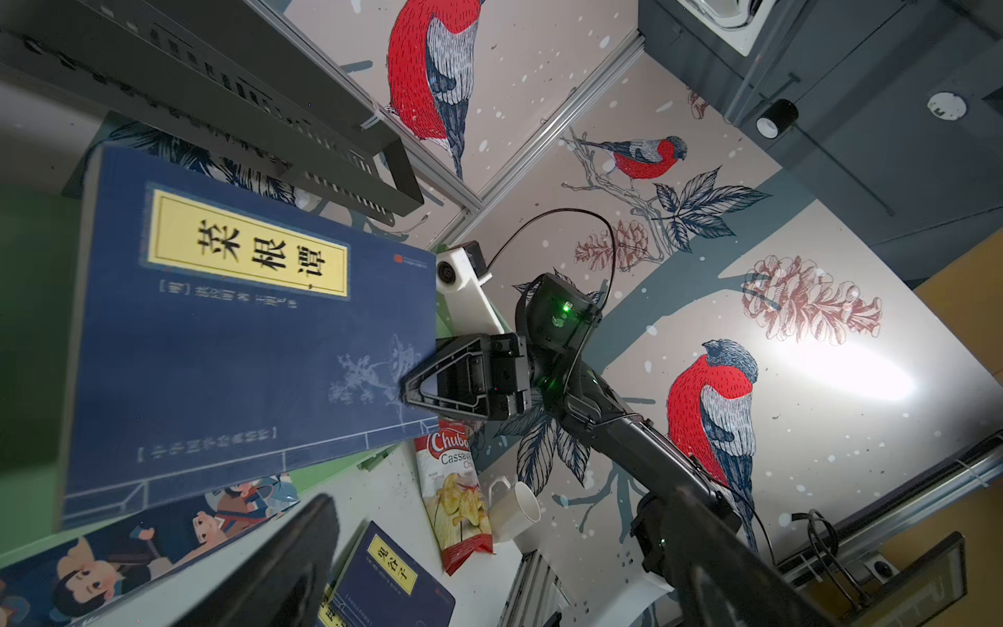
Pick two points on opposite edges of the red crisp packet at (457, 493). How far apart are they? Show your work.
Real size ≈ 11.7 cm
Edges: (424, 503), (479, 488)
Size in the image = sqrt((479 - 424)^2 + (503 - 488)^2) = 57 px
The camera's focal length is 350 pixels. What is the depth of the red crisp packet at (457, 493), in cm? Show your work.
Distance = focal length * real size / size in the image = 350 * 11.7 / 57 = 71.8 cm
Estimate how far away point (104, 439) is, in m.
0.13
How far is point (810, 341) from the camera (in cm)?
70.1
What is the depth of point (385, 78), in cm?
52.8
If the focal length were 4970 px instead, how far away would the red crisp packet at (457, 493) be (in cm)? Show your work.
Distance = focal length * real size / size in the image = 4970 * 11.7 / 57 = 1020.2 cm
